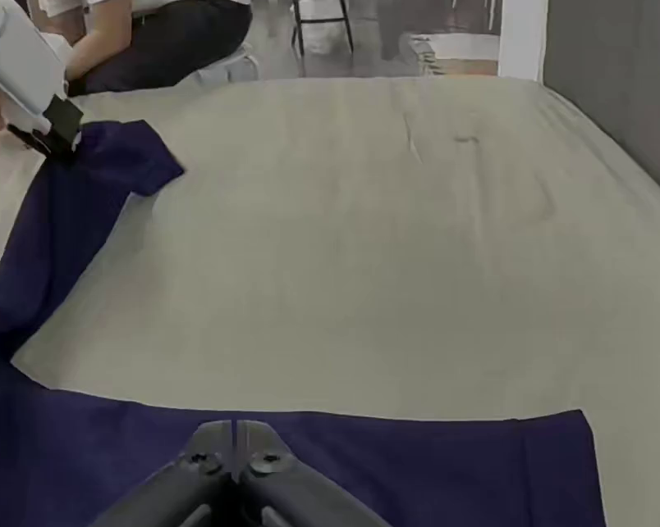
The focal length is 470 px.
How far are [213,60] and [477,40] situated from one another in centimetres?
261.9

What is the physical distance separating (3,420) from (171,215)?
0.297 metres

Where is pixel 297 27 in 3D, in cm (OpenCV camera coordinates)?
(-16.4, -151.4, 274.5)

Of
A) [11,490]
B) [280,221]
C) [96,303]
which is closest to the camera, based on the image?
[11,490]

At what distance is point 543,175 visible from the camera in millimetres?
567

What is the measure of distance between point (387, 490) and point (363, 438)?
3.8 cm

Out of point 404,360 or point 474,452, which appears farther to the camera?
point 404,360

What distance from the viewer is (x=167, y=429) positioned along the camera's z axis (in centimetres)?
28.3

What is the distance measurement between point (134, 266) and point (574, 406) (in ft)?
1.335

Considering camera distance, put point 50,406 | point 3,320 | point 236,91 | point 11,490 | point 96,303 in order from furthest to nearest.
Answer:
point 236,91
point 96,303
point 3,320
point 50,406
point 11,490

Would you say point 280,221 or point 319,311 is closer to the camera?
point 319,311

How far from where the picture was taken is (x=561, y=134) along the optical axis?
66.9 centimetres

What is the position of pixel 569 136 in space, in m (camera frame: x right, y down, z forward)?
(0.382, -0.187, 0.663)

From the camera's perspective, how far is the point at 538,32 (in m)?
1.019

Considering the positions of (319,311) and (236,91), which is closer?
(319,311)

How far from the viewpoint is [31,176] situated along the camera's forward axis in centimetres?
58.8

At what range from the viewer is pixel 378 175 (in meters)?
0.567

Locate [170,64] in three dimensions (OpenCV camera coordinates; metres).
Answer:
(-0.363, -0.469, 0.978)

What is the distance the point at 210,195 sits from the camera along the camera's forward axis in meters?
0.534

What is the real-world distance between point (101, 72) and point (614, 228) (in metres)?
1.024

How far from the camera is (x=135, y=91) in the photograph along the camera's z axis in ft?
2.919

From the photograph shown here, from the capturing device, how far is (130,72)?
36.46 inches

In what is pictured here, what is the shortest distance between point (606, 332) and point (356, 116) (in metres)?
0.500
